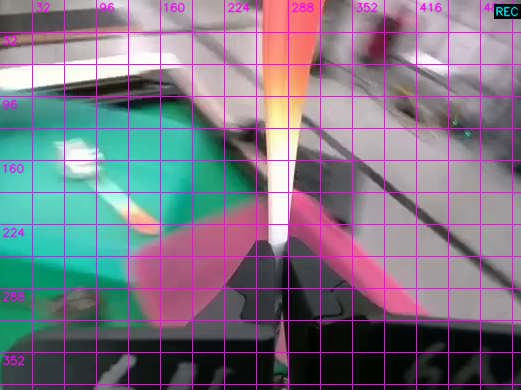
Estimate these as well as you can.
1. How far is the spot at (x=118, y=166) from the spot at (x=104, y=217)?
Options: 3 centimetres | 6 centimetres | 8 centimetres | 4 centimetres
8 centimetres
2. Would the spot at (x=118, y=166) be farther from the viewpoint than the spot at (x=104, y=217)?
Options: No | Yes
Yes
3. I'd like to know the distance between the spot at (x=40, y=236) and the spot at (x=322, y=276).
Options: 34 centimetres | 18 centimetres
34 centimetres
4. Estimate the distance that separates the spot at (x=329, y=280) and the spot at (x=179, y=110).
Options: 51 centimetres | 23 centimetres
51 centimetres
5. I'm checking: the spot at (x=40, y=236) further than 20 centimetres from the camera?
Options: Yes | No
Yes
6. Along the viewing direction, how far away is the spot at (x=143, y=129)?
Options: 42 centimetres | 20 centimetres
42 centimetres
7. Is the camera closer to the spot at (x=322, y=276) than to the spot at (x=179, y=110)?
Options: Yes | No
Yes
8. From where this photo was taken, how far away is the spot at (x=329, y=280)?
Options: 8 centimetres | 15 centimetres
8 centimetres
